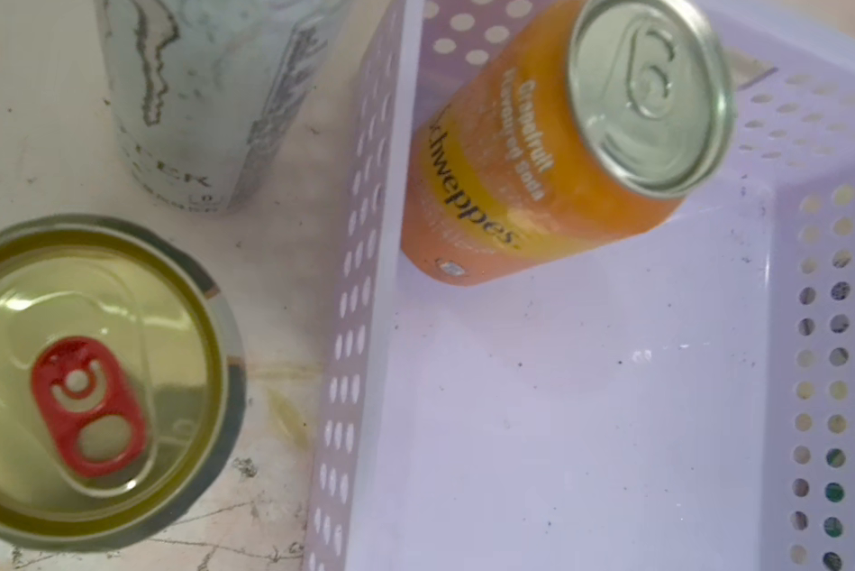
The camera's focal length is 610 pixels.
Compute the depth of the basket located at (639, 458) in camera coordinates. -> Approximately 11.4 inches
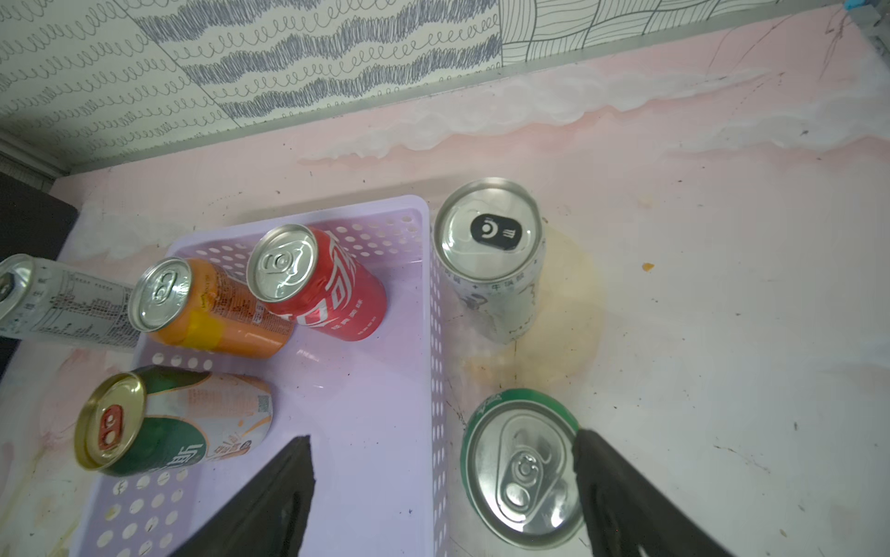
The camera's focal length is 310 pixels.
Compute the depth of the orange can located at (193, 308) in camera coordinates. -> Approximately 8.9 inches
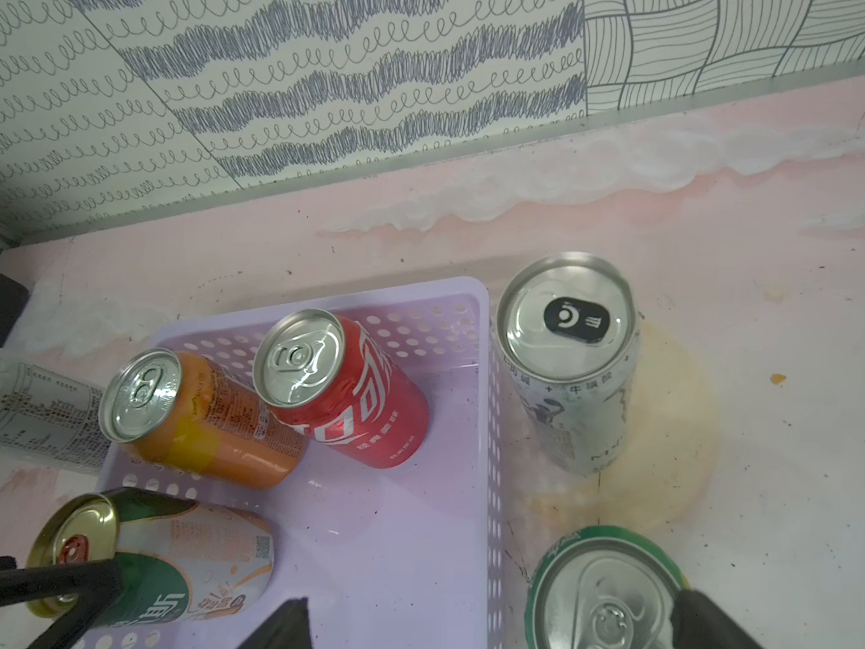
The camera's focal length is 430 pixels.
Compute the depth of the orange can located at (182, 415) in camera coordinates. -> Approximately 9.5 inches
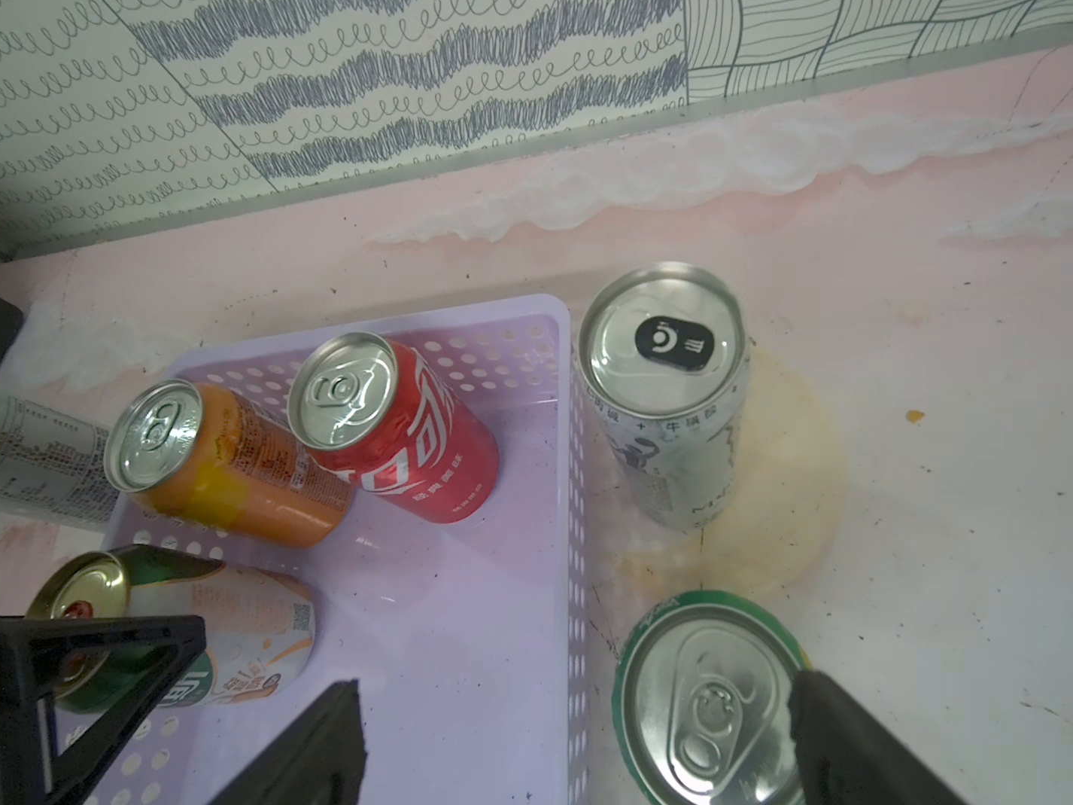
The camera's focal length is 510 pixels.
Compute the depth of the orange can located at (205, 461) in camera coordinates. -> Approximately 9.4 inches
